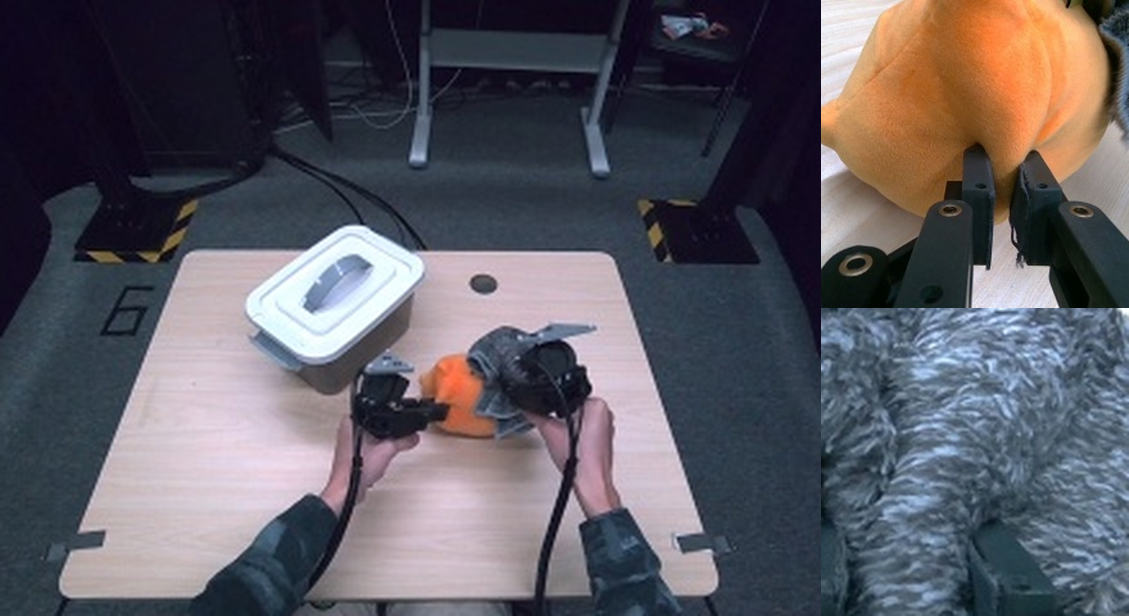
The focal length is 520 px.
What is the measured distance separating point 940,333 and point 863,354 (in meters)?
0.019

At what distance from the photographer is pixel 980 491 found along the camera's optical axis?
0.094m

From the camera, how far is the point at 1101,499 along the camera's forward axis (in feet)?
0.382

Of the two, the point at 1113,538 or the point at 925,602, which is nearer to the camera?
the point at 925,602

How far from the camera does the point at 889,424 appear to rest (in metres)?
0.094

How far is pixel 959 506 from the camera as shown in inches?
3.57

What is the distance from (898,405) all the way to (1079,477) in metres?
0.045

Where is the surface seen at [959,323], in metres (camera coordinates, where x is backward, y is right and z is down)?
(-0.107, -0.004, -0.027)

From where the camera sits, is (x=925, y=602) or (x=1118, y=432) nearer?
(x=925, y=602)

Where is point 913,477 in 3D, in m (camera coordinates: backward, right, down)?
(-0.090, -0.011, 0.003)

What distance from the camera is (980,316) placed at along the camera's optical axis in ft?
0.356

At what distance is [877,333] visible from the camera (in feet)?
0.321

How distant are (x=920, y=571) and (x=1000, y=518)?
0.077ft

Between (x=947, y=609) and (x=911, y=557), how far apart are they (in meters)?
0.010

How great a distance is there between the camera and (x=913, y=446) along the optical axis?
0.304 ft

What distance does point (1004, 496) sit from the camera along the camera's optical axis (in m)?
0.100

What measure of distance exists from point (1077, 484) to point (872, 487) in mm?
47

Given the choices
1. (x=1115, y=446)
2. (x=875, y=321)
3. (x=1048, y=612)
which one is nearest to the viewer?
(x=1048, y=612)

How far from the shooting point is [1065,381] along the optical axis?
0.116 metres

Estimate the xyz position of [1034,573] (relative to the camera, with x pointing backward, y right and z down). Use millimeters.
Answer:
(-80, 8, 17)

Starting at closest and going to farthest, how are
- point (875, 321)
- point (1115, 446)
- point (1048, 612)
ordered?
point (1048, 612) → point (875, 321) → point (1115, 446)

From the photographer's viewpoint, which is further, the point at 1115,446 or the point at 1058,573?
the point at 1115,446

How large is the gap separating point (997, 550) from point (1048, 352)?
0.143 feet
